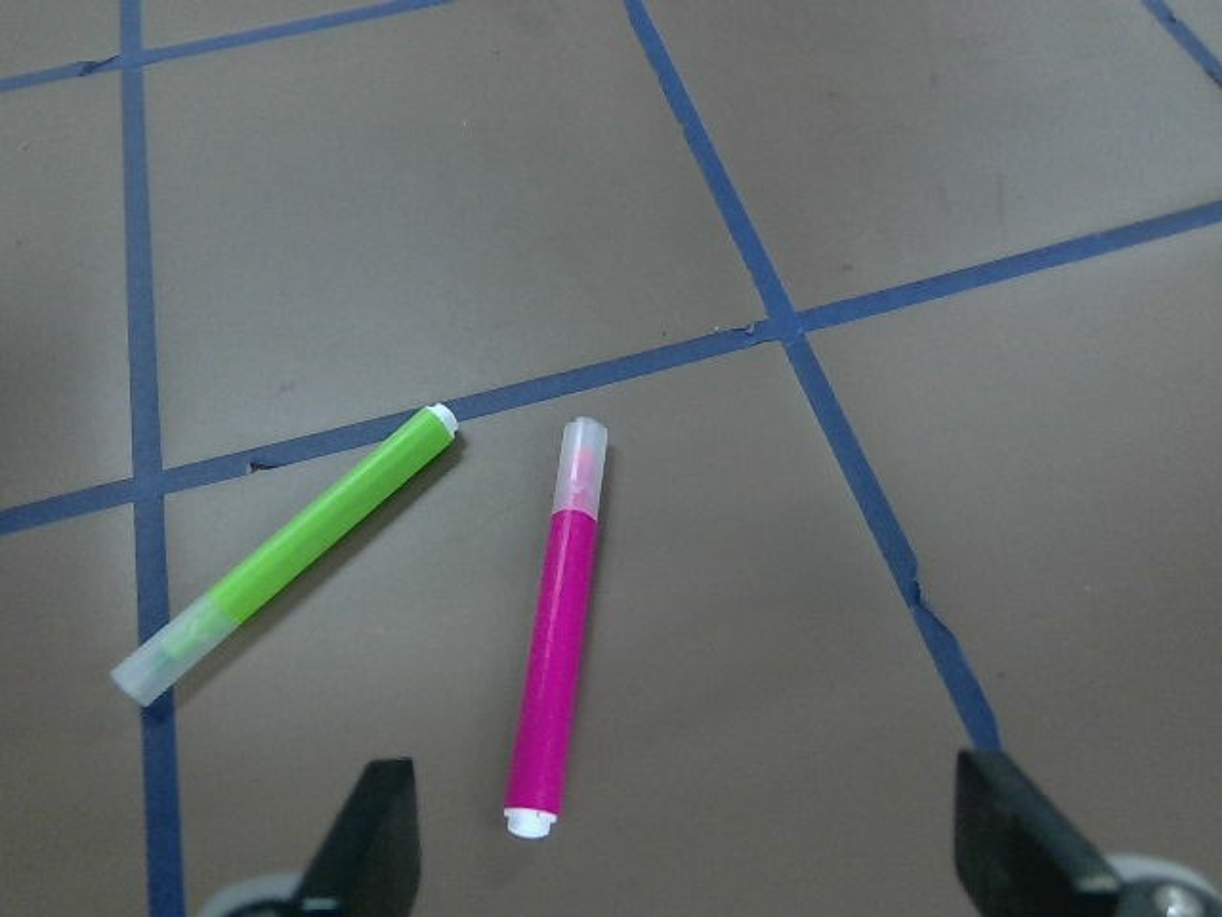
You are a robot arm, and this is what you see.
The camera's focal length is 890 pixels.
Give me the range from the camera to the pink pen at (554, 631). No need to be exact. 27 cm or so.
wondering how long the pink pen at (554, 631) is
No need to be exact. around 13 cm
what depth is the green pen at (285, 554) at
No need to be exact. Close to 29 cm.
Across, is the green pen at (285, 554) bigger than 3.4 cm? No.
